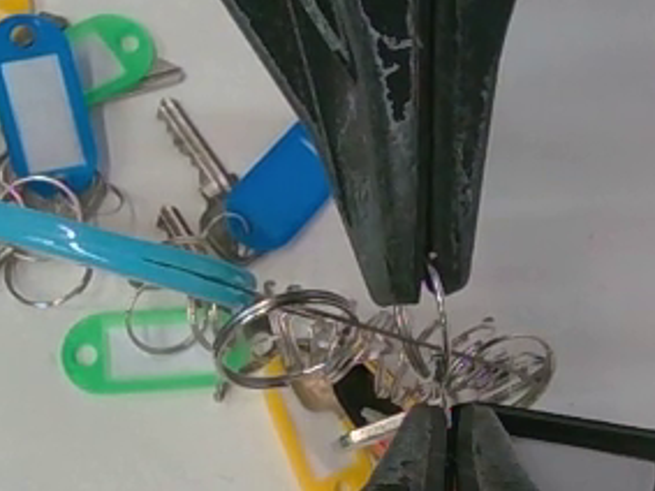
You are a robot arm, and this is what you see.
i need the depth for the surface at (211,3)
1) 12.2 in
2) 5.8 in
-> 1)
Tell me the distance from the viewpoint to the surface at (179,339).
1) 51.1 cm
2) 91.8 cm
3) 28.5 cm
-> 3)
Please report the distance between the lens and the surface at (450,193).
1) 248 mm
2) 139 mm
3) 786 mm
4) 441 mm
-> 2)
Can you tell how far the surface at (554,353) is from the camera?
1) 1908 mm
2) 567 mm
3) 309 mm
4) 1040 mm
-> 3)
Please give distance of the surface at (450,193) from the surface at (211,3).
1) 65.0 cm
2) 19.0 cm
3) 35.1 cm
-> 2)
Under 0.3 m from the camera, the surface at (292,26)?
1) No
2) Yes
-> 2)
